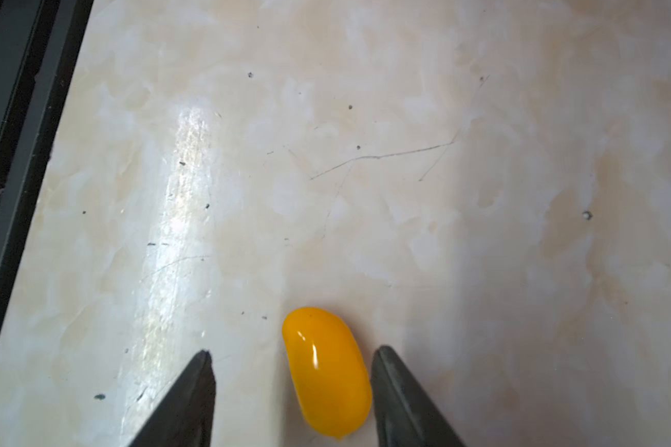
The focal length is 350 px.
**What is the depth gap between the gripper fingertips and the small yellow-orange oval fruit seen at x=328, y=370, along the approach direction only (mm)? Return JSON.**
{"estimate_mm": 11}

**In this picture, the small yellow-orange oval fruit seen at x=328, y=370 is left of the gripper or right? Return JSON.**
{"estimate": "right"}

